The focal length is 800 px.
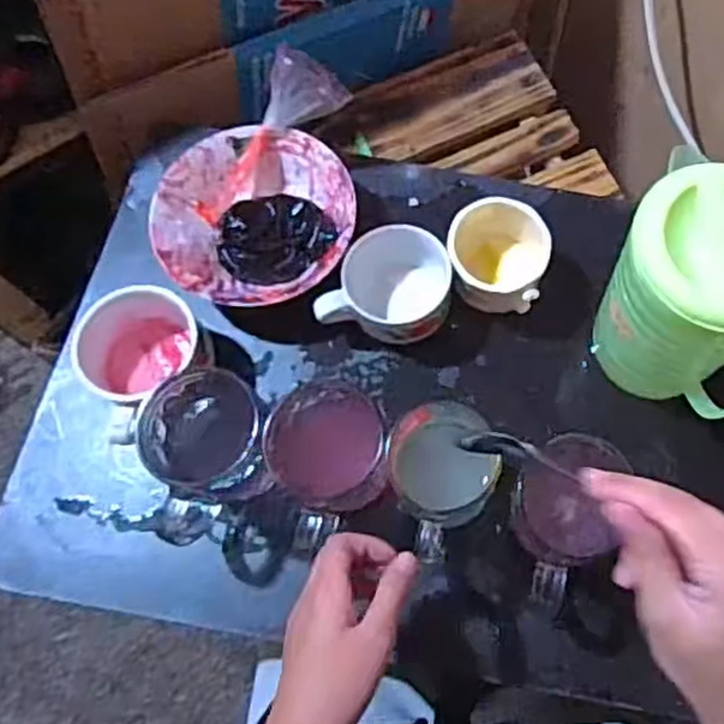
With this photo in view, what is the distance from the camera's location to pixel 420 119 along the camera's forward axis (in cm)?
83.9

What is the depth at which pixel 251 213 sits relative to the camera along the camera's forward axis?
2.134ft

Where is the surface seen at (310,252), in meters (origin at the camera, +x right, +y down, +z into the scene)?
(-0.036, -0.092, 0.650)

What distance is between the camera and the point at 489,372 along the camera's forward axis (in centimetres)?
64.7

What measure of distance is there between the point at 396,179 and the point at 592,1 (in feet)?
1.42

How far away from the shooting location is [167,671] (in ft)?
4.33

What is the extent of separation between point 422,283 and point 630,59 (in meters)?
0.49

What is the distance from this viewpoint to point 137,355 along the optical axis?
2.165 ft

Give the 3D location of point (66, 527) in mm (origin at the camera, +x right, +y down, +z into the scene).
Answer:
(-205, 114, 644)

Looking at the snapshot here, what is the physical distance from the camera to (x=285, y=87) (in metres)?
0.62

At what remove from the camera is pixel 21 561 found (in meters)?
0.64

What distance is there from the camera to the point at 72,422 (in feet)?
2.17

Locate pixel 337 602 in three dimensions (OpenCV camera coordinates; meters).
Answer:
(-0.007, 0.128, 0.462)

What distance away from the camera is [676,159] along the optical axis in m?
0.47
